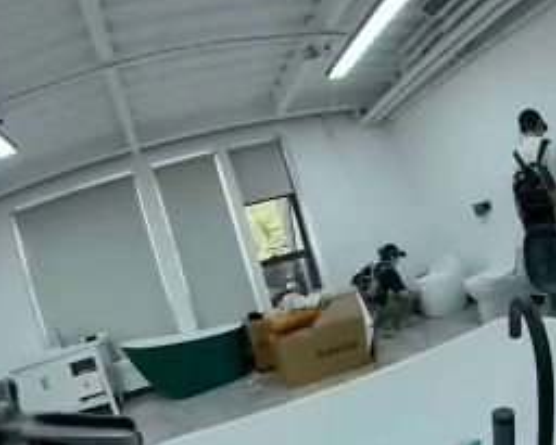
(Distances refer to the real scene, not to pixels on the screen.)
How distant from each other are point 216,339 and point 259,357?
17.52 inches

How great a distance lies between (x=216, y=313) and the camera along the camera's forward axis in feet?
11.64

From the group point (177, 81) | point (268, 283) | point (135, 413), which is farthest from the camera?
point (268, 283)

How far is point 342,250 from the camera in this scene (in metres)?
4.01

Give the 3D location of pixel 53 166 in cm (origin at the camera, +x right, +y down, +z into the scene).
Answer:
(-233.4, -73.3, 311.7)

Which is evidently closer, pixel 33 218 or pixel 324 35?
pixel 324 35

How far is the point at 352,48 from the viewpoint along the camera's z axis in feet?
9.07

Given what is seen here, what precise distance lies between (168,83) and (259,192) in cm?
163.4

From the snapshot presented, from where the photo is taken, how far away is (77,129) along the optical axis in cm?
293.5

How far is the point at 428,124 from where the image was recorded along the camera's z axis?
3875 mm

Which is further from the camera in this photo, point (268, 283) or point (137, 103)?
point (268, 283)

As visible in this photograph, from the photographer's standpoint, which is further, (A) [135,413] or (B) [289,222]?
(B) [289,222]

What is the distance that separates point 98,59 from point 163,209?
5.827 ft

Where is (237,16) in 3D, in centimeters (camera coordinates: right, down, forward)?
(-24.9, -156.9, 244.2)

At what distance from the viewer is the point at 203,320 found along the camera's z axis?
11.466ft

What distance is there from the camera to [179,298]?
346.1 cm

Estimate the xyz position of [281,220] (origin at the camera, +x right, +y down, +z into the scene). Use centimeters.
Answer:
(4.2, -3.0, 417.1)

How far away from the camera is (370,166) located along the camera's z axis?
432.7cm

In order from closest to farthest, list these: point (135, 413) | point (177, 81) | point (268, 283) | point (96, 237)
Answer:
point (135, 413), point (177, 81), point (96, 237), point (268, 283)

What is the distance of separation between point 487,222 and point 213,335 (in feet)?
9.93

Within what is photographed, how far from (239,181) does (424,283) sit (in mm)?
2375

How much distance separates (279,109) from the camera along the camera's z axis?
3.81m

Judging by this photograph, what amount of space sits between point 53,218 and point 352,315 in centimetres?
335.4
